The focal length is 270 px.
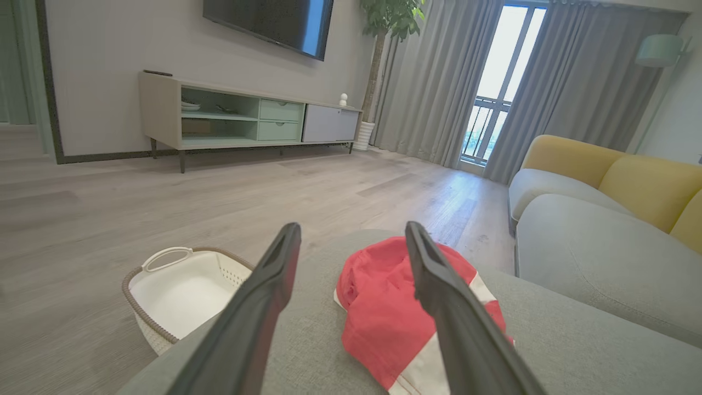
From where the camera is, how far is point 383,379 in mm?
216

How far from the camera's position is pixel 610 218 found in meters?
1.021

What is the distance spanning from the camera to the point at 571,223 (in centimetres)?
90.4

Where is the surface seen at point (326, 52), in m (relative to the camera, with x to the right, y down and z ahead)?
(-0.254, -1.568, 2.643)

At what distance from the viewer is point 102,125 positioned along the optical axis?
4.611 ft

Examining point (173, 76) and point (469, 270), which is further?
point (173, 76)

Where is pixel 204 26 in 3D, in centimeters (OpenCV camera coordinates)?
(-92.7, -116.6, 164.4)

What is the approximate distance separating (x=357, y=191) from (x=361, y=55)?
2.120m

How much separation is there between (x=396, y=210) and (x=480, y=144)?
2.493m

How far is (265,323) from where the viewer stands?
2.71 inches

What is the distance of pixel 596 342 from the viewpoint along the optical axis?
30.6 cm

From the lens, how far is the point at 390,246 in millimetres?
355

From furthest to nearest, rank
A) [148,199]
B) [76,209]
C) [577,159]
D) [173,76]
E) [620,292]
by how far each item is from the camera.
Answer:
[577,159] > [173,76] > [148,199] > [76,209] > [620,292]

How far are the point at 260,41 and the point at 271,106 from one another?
585 mm

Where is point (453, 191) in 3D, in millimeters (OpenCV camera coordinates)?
(930, -173, 2436)

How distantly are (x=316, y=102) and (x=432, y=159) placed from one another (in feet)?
6.689

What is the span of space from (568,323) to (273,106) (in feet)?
6.494

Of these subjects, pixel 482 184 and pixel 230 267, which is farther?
pixel 482 184

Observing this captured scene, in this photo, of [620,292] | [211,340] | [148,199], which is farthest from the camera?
[148,199]

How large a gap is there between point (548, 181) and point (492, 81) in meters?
2.194

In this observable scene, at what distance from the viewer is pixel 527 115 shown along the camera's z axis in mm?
3072

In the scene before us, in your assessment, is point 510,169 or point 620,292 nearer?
point 620,292

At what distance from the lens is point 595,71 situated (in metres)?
2.687
